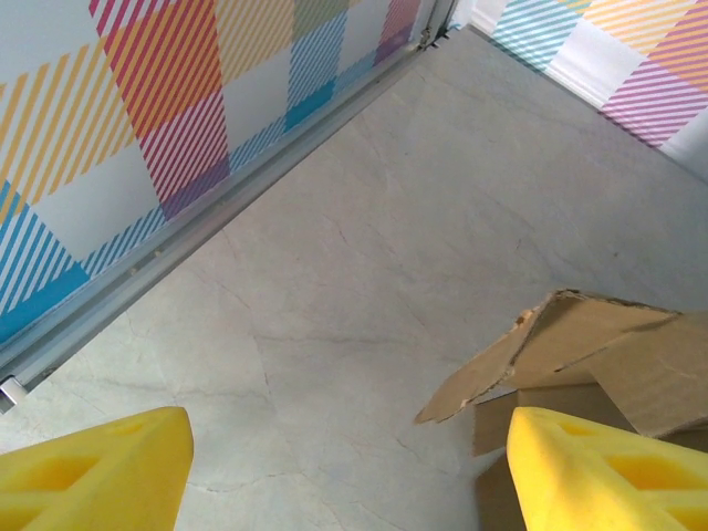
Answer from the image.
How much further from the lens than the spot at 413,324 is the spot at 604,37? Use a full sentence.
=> Measured from the camera, the spot at 604,37 sits behind the spot at 413,324 by 12.4 centimeters.
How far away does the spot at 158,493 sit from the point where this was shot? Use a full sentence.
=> The spot at 158,493 sits 7.8 centimeters from the camera.
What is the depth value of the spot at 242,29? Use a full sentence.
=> In camera coordinates, the spot at 242,29 has a depth of 34.2 centimeters.
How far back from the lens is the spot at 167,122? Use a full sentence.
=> The estimated depth of the spot at 167,122 from the camera is 34.2 centimeters.
